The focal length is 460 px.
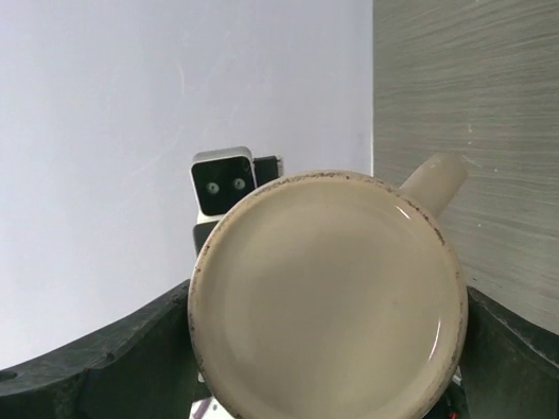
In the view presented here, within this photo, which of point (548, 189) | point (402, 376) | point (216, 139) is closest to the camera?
point (402, 376)

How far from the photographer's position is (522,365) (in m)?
0.078

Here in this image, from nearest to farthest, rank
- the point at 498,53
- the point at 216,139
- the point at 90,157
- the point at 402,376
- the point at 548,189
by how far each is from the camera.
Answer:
1. the point at 402,376
2. the point at 548,189
3. the point at 498,53
4. the point at 90,157
5. the point at 216,139

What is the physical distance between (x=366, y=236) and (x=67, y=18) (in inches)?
28.18

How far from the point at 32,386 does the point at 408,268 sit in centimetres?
7.9

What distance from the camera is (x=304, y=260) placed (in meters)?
0.111

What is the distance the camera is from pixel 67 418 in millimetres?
67

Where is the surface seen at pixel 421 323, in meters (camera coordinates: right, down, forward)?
(0.035, 0.028, 0.108)

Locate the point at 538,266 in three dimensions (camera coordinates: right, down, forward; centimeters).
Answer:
(27.5, 6.0, 45.3)

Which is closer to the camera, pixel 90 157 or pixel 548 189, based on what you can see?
pixel 548 189

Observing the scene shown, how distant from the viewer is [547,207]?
436 millimetres

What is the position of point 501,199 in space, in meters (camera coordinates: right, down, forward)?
(0.255, -0.012, 0.499)

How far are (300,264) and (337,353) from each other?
2.4 centimetres

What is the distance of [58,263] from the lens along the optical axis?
0.744 m

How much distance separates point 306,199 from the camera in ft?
0.371

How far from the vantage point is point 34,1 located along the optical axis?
0.680 m

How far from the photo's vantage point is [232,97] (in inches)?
30.62

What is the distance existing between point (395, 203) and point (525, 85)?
0.433 meters

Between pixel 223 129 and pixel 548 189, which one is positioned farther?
pixel 223 129

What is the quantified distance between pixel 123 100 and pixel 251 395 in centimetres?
69.0

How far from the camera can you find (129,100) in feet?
2.410

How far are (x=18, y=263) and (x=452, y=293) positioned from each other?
0.755 meters

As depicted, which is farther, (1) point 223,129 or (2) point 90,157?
(1) point 223,129
